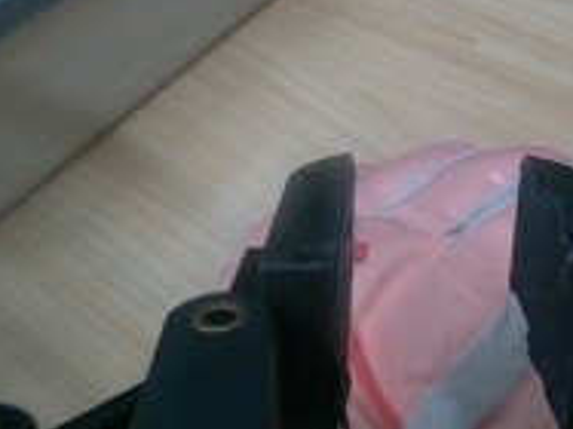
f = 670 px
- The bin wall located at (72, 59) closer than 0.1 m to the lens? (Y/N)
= N
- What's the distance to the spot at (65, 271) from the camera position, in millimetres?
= 276
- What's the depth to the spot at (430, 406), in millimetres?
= 135
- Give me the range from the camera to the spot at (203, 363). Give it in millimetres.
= 65
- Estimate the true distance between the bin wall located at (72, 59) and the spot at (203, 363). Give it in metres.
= 0.236
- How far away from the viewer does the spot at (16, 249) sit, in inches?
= 11.3
